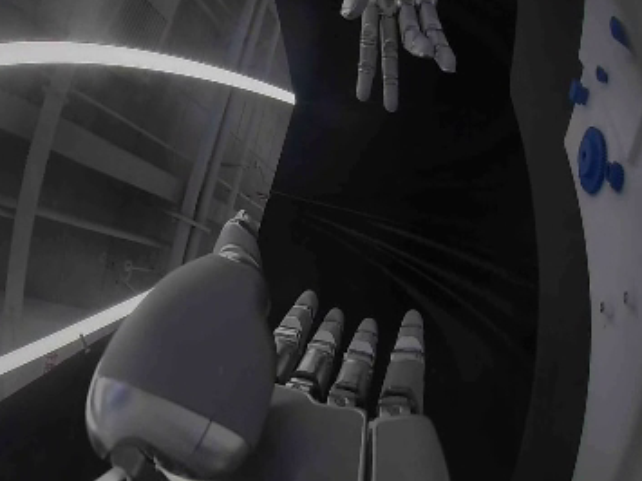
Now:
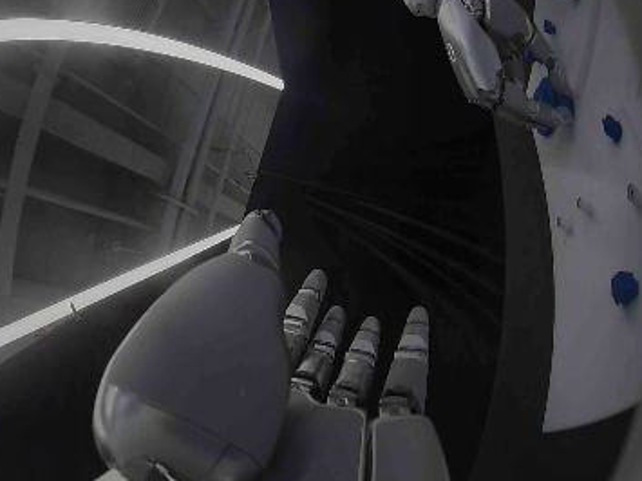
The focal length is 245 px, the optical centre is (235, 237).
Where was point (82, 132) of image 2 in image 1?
[92, 152]
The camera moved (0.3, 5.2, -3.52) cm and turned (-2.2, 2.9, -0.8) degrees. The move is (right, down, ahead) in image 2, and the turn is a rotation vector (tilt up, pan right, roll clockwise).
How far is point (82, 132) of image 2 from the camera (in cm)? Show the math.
In image 1: (92, 152)
Lens distortion: too large to triangulate
Estimated depth ~ 194.1 cm
